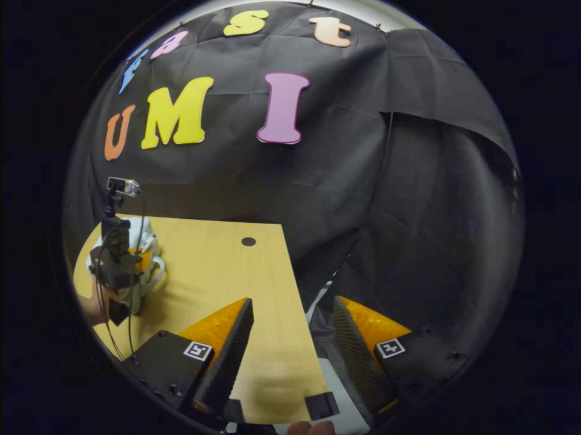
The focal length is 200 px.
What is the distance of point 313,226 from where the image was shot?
0.940m

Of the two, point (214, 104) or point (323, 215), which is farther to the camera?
point (323, 215)

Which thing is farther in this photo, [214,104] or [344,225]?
[344,225]

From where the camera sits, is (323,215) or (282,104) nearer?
(282,104)

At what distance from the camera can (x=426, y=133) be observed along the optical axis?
59.6 centimetres

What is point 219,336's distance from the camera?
3.28 inches

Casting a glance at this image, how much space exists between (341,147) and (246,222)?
550mm

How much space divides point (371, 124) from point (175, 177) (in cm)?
87.5

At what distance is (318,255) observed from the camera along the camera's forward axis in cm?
102.5

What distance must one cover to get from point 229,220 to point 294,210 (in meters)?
0.294

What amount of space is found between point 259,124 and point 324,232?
0.630m

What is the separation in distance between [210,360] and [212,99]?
2.721 feet

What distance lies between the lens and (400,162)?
74.6 centimetres

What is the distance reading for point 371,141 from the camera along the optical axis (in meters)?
0.783

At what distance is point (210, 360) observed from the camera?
61 millimetres

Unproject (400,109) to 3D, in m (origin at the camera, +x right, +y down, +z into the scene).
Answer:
(0.485, -0.568, 0.667)

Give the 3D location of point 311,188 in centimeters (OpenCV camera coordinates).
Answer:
(9.2, -14.4, 84.1)

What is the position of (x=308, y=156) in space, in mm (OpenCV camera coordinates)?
(72, -281, 771)

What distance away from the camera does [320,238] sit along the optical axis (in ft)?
3.193

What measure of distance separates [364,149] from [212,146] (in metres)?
0.629

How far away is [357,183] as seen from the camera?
0.877 metres
